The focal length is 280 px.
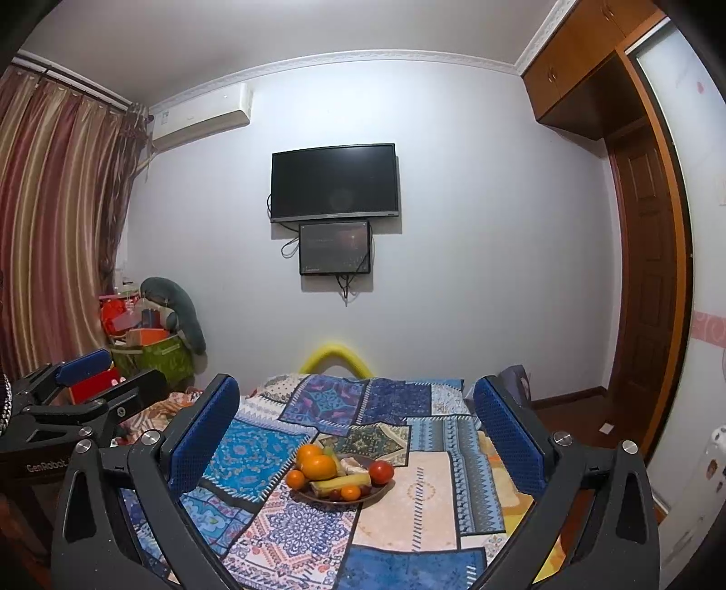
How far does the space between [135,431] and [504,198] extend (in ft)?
7.133

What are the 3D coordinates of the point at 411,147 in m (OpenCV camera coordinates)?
(0.336, -0.913, 1.470)

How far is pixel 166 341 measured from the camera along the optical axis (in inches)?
56.73

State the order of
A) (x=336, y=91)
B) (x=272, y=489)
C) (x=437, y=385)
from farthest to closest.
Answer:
(x=336, y=91)
(x=437, y=385)
(x=272, y=489)

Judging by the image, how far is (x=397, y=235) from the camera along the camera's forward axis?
5.032 ft

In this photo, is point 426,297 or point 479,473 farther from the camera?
point 426,297

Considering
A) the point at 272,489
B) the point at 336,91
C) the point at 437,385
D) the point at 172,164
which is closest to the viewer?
the point at 272,489

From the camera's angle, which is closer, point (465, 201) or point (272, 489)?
point (272, 489)

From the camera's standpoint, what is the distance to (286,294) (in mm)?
1622

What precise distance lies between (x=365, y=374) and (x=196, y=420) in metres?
1.574

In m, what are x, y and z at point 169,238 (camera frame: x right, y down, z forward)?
(-1.321, -0.444, 1.648)

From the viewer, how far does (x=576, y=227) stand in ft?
4.656

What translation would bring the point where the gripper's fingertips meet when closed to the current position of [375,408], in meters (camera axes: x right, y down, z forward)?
(0.059, 0.274, 0.641)

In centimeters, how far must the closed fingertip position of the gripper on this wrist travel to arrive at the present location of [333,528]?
39.8

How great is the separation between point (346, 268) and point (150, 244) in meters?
1.513

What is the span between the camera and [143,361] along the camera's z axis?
1.258 m

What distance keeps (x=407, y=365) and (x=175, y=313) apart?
1477mm

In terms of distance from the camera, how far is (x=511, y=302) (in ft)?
4.963

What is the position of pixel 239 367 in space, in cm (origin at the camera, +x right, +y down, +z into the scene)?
(-75.0, 43.0, 169.1)

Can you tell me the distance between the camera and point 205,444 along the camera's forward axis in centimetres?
8.2

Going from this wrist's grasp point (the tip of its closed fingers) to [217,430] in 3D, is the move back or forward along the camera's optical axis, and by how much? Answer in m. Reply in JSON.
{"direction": "back", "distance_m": 0.037}

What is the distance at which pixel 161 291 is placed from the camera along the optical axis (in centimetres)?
150.8

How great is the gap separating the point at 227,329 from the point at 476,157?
190.5 centimetres

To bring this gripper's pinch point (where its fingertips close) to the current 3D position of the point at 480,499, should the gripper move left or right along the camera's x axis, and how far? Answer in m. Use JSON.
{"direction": "right", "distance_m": 0.227}

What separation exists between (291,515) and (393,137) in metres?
1.774

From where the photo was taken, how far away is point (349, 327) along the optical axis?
1.610 m
